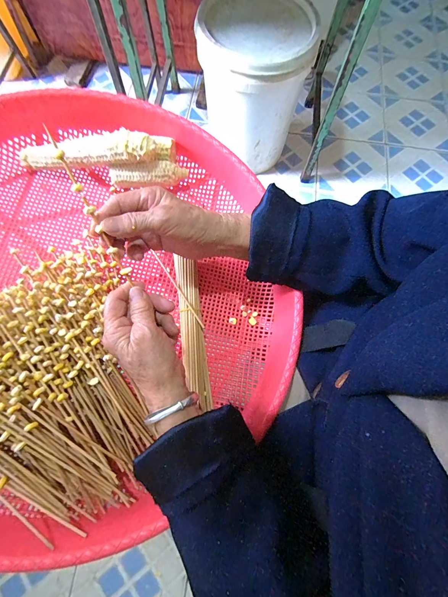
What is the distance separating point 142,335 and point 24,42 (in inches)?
55.50

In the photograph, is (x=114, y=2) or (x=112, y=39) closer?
(x=114, y=2)

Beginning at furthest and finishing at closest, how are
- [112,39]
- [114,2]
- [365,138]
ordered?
[365,138] > [112,39] > [114,2]

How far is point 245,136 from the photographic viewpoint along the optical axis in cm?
81.6

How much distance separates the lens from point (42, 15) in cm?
97.5

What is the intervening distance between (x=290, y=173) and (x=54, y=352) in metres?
0.92

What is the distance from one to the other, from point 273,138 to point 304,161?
181 millimetres

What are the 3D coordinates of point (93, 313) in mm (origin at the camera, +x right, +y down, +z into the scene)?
(-153, 18, 323)

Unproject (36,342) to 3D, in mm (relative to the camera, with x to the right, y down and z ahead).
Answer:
(-205, 48, 300)

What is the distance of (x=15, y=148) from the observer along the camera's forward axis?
0.37 m

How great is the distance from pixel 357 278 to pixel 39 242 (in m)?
0.39

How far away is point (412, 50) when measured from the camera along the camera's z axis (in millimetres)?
1116

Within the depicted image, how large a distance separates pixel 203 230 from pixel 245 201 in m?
0.14

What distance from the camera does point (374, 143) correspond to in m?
0.99

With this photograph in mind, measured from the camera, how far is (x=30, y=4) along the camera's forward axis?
950 millimetres

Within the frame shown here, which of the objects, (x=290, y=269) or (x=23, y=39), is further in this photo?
(x=23, y=39)

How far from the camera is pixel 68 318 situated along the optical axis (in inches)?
12.36

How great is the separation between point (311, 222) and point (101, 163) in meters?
0.28

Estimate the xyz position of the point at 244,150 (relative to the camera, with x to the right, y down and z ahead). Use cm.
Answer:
(6.6, -46.9, 87.3)

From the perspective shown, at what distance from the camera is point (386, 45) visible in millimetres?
1118

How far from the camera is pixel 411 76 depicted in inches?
42.43

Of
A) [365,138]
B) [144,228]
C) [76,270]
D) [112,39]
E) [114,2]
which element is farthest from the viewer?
[365,138]

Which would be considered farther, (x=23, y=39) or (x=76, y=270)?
(x=23, y=39)
